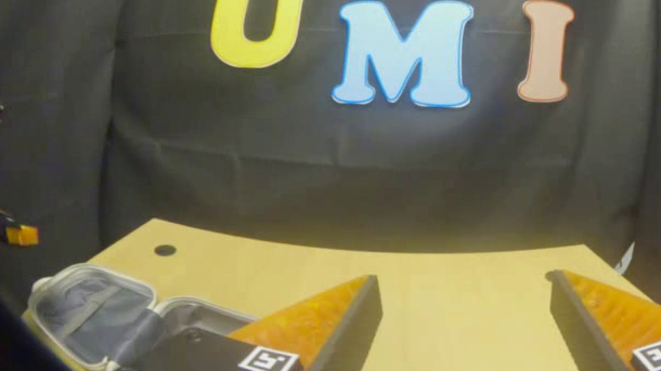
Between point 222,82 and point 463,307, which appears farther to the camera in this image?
point 222,82

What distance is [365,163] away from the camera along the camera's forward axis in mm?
880

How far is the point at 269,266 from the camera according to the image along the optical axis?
2.393ft

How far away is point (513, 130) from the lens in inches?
29.65

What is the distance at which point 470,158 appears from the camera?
803mm

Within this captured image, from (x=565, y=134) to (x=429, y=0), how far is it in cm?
53.6

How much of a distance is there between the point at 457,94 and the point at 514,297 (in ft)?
1.801

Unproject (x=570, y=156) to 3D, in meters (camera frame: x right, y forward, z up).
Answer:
(0.605, 0.728, 0.067)

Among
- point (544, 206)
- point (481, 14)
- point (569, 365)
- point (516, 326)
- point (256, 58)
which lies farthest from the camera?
point (256, 58)

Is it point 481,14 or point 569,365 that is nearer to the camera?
point 569,365

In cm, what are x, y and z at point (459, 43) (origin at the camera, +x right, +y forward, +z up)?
(30.1, 73.3, 39.2)

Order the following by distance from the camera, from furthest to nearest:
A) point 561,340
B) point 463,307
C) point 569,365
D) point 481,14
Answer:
point 481,14 > point 463,307 > point 561,340 > point 569,365

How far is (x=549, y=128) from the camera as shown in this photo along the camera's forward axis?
0.724m

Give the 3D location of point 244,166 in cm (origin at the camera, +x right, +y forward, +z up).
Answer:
(-25.1, 97.8, 5.1)

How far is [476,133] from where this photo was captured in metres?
0.782

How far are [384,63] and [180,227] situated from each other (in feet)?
2.394

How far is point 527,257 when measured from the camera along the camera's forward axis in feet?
2.235

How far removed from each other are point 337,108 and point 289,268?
1.488 feet

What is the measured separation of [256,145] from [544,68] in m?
0.802

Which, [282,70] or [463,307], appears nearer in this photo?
[463,307]

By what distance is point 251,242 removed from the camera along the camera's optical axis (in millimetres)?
825

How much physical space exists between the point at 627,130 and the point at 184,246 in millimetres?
1189

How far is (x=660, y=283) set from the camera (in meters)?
0.588
